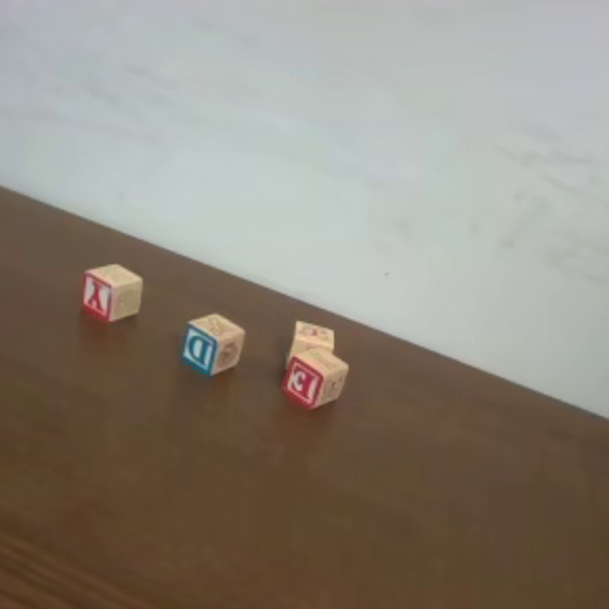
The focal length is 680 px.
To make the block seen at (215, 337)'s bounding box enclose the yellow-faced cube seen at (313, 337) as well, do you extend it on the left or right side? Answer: Right
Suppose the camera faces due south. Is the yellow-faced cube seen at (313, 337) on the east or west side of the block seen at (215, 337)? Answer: West
